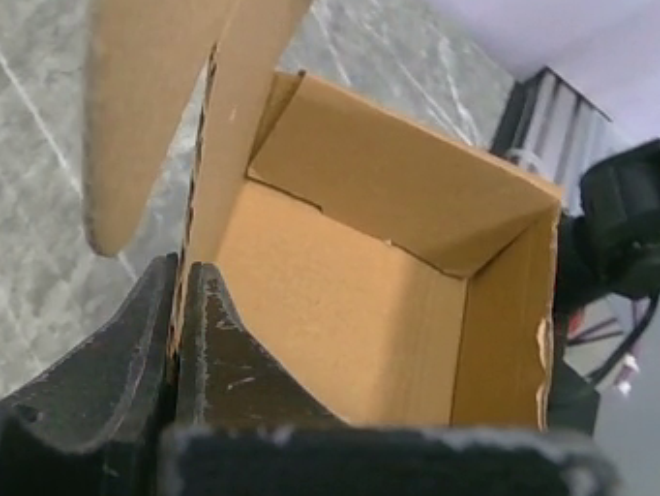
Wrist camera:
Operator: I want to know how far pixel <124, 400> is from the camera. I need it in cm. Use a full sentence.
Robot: From the lens, pixel <124, 400> is about 8.1 cm away.
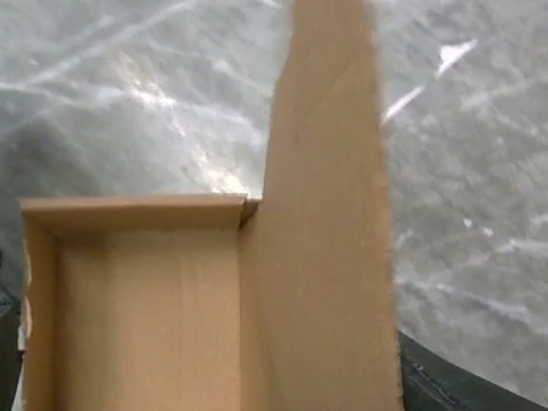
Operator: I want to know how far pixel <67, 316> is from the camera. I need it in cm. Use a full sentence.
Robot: From the lens, pixel <67, 316> is about 31.7 cm away.
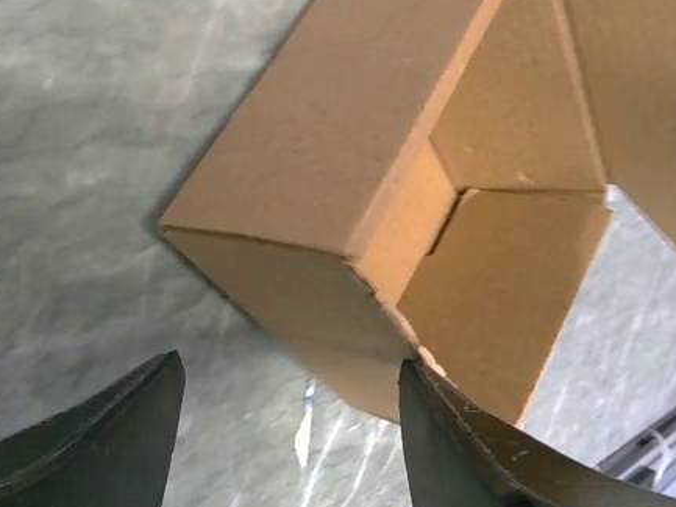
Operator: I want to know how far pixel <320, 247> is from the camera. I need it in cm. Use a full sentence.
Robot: From the lens, pixel <320, 247> is about 12.0 cm away.
